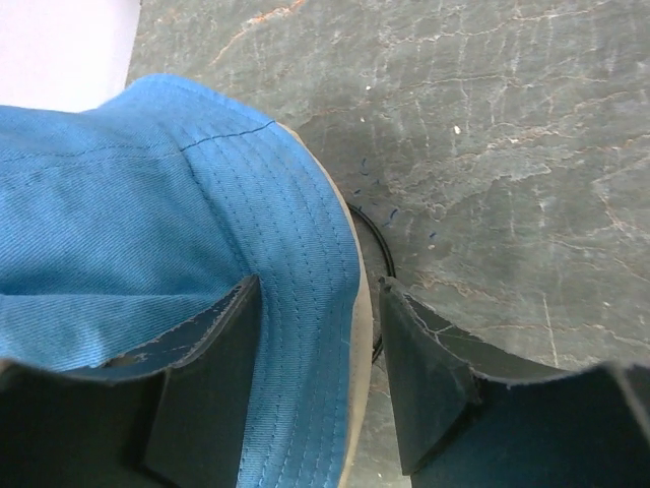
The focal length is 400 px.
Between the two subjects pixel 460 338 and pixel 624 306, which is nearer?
pixel 460 338

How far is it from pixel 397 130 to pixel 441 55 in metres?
0.055

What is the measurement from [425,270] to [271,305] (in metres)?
0.139

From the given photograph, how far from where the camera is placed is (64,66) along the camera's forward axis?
534mm

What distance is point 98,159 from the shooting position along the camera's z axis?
0.385 feet

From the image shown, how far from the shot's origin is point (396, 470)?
24.4 centimetres

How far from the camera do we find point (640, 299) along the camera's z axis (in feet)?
0.604

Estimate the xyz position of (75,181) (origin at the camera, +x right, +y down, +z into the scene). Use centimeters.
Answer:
(-7.0, -1.8, 11.0)

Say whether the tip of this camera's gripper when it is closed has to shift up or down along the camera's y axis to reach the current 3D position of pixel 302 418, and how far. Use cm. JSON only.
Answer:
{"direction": "down", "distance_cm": 4.1}

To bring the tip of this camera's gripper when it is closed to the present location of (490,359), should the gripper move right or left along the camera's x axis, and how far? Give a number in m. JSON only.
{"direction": "right", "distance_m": 0.034}

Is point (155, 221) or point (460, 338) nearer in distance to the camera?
point (460, 338)

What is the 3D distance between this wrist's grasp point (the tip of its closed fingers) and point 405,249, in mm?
123

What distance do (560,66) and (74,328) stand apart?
25.4cm

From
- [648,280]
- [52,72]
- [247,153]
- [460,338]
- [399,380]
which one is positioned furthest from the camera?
[52,72]

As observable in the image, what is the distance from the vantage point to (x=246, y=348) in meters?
0.116

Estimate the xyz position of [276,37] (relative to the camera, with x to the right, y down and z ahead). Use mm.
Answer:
(-44, -188, 357)

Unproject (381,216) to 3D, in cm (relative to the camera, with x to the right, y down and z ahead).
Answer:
(3.9, -2.0, 27.2)

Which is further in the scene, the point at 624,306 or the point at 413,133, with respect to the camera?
the point at 413,133

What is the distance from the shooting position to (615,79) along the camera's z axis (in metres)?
0.200

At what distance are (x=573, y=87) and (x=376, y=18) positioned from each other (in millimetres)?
151

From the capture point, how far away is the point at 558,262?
0.676 feet

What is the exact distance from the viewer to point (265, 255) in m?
0.136

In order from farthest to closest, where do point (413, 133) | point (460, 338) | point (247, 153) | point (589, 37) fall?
point (413, 133) > point (589, 37) > point (247, 153) > point (460, 338)

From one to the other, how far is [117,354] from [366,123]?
23.8 centimetres

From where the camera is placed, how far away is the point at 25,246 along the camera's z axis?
9.9cm

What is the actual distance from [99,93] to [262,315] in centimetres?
58.5

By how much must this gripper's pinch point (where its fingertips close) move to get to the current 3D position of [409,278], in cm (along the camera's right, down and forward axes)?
(5.6, 0.4, 10.5)
